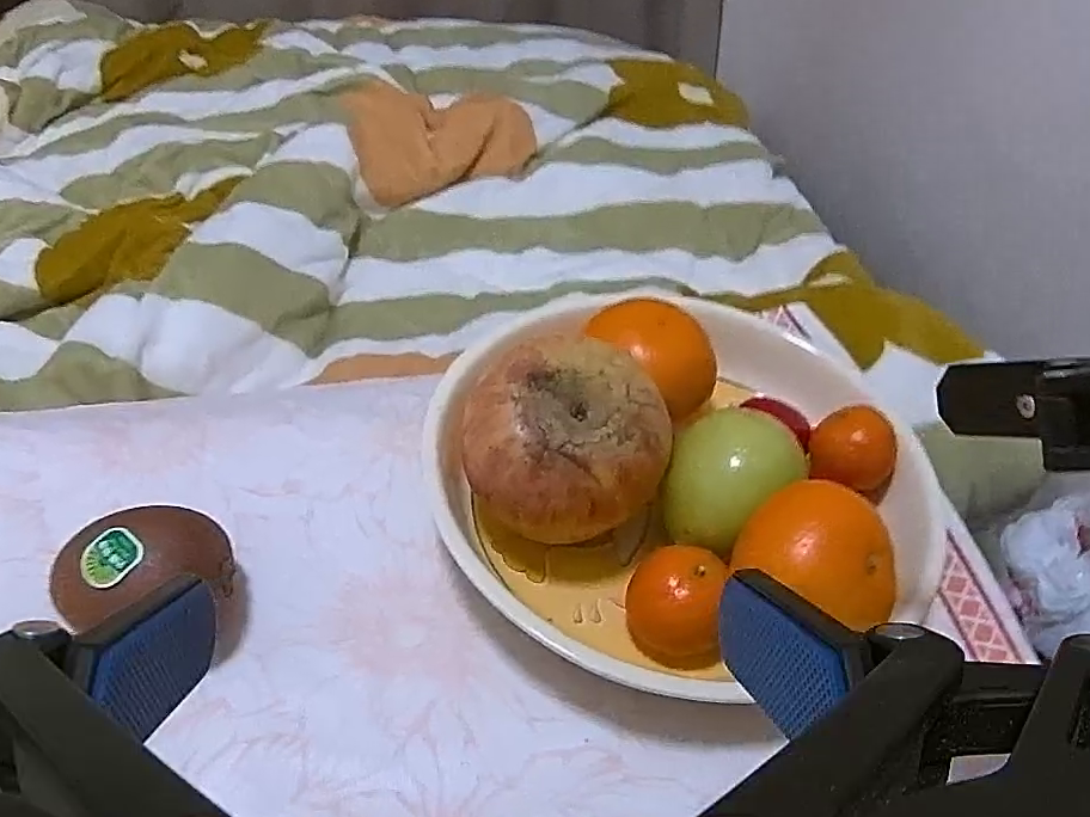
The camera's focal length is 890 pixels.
Question: Would the green apple at 732,478 mostly fit inside a crop of the image's right half?
Options: no | yes
Answer: yes

Question: Does nudging the big apple at 564,442 toward the right edge of the picture mean closing in on the green apple at 732,478 sideways?
Options: yes | no
Answer: yes

Question: To drag the white plastic bag at 1072,567 away from the centre of the photo, which way should it be pulled, right or left?
Options: right | left
Answer: right

